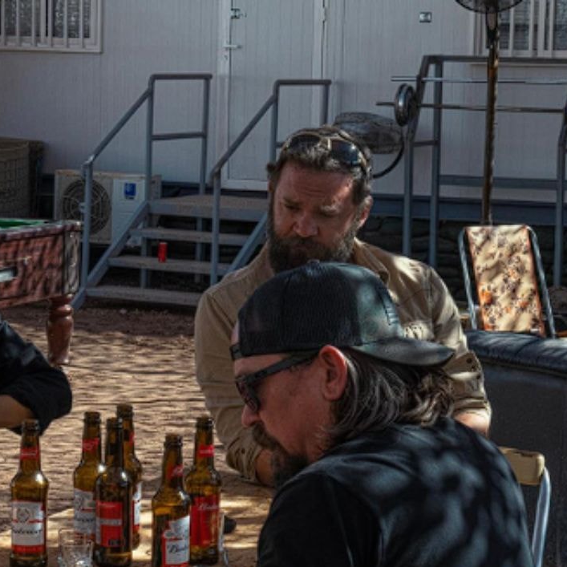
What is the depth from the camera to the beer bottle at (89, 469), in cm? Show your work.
Edges: (96, 411), (80, 540)
Real span across the view ≈ 33.6 cm
Apparent span = sqrt((96 - 80)^2 + (540 - 411)^2) = 130 px
Focal length ≈ 1670 px
Depth = focal length * real span / apparent span = 1670 * 33.6 / 130 = 431.6 cm
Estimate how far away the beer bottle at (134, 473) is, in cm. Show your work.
Edges: (125, 403), (140, 541)
Real span across the view ≈ 35.6 cm
Apparent span = sqrt((140 - 125)^2 + (541 - 403)^2) = 139 px
Depth = focal length * real span / apparent span = 1670 * 35.6 / 139 = 427.7 cm
